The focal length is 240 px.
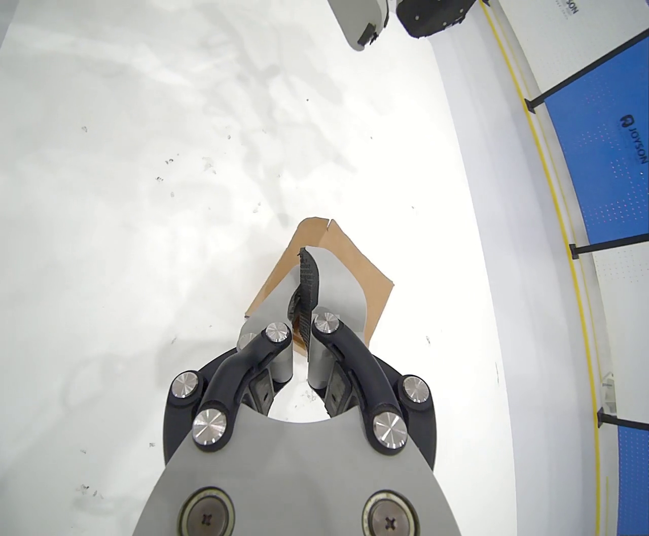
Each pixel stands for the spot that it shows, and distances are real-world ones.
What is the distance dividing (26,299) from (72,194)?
3.44 inches

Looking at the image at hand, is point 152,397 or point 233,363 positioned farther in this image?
point 152,397

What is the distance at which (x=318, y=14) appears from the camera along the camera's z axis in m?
0.340

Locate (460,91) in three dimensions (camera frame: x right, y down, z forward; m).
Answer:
(1.078, -1.193, 1.613)

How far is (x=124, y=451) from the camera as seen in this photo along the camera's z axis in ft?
0.586

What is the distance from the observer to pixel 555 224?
1.830 m

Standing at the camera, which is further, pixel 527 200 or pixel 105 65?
pixel 527 200

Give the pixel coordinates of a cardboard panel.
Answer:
(355,268)

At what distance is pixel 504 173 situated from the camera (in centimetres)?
165.0

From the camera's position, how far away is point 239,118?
0.264 metres

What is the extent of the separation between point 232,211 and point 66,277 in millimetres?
138

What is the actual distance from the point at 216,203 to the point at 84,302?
0.428 feet

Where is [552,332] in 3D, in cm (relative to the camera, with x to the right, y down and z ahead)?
(173.3, 49.4, 158.7)

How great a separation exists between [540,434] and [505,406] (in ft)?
5.890

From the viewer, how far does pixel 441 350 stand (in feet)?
1.021

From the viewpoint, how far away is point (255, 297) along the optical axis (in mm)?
236

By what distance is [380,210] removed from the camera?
0.313 meters
